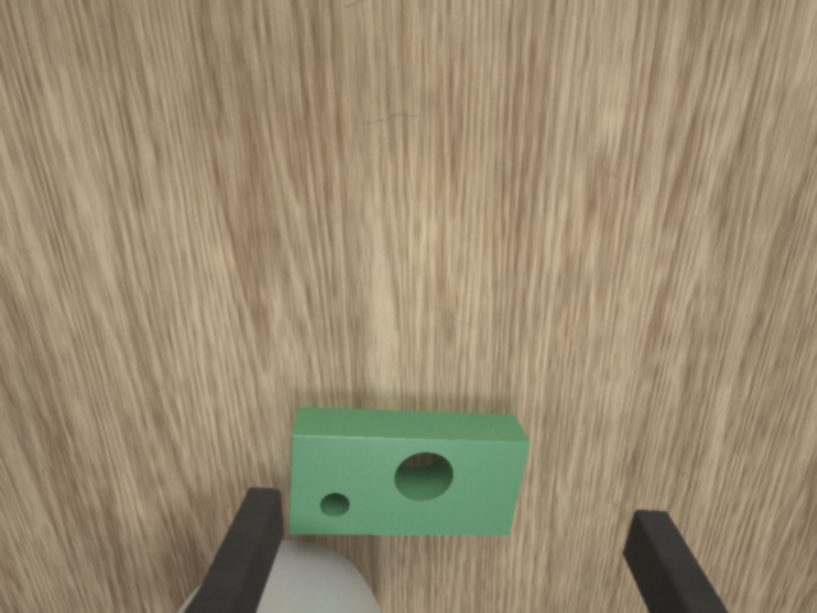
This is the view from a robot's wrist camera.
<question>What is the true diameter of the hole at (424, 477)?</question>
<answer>approximately 2.6 centimetres</answer>
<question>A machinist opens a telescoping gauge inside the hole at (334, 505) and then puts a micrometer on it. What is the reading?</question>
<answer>approximately 1.3 centimetres</answer>
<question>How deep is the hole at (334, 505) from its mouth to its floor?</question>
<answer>approximately 1.3 centimetres</answer>
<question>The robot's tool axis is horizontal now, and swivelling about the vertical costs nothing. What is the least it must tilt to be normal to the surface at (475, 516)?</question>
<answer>approximately 90 degrees</answer>
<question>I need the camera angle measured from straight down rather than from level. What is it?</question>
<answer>approximately 20 degrees</answer>
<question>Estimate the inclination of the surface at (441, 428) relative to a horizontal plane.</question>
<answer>approximately 90 degrees</answer>
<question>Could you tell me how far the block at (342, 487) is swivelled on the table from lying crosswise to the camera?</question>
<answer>approximately 6 degrees</answer>
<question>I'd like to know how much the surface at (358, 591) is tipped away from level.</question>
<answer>approximately 74 degrees</answer>
